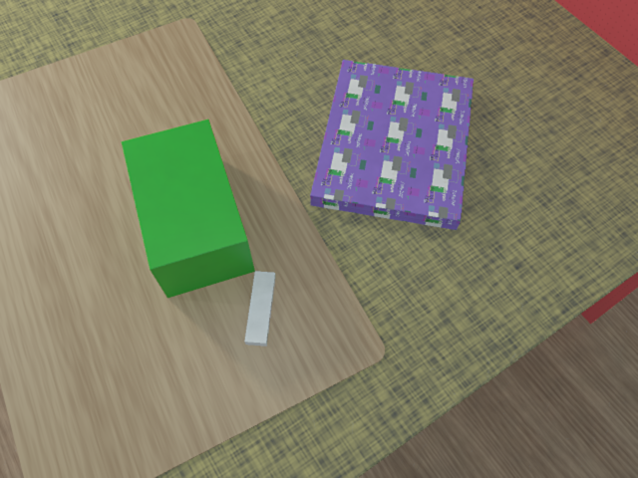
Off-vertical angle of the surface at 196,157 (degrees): 90
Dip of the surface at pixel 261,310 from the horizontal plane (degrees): 0
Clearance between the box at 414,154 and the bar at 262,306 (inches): 4.5
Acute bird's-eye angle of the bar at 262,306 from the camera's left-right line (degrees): 85
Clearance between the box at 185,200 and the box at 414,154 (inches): 3.8
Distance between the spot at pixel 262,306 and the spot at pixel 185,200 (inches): 6.1
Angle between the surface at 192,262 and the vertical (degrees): 1
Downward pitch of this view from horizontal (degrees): 62
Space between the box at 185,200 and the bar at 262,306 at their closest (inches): 0.2
